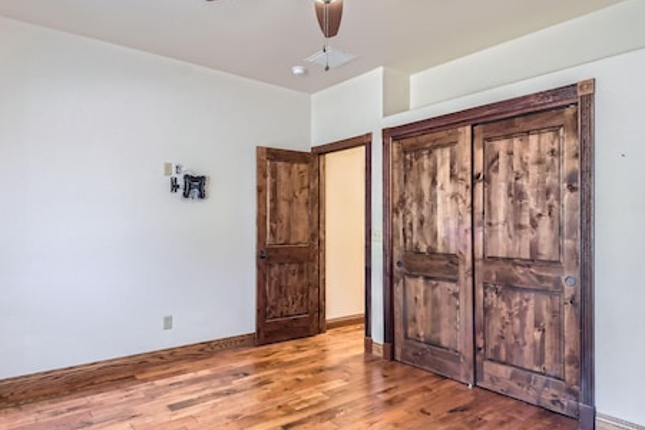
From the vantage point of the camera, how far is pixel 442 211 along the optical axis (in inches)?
143

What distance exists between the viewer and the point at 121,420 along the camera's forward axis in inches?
106

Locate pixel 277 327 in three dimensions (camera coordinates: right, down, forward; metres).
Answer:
(-0.51, 1.25, 4.57)

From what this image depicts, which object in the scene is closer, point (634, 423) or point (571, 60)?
point (634, 423)

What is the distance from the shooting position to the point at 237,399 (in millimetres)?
3046

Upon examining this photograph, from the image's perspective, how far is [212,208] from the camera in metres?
4.24

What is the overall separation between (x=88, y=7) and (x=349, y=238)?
12.0 feet

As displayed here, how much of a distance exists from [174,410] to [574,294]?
2834 millimetres

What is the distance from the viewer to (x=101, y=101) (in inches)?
140

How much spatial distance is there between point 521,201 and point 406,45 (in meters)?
1.64

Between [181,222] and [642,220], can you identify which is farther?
[181,222]

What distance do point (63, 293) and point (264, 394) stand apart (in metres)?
1.83

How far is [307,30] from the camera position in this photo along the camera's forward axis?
3356mm

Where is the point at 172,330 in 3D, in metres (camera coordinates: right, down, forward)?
(-1.44, 1.11, 3.90)

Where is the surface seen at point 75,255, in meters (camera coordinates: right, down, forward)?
(-2.05, 0.34, 3.38)

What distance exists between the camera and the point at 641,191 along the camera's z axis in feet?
8.41

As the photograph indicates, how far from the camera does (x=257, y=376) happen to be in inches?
139

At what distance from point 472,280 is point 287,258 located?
206 cm

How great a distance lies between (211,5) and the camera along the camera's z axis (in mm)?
2934

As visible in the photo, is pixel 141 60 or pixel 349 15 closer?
pixel 349 15

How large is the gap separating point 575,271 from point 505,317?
0.62m

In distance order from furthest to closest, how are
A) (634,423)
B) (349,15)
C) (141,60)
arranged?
(141,60) → (349,15) → (634,423)

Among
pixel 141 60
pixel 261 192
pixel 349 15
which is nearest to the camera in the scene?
pixel 349 15
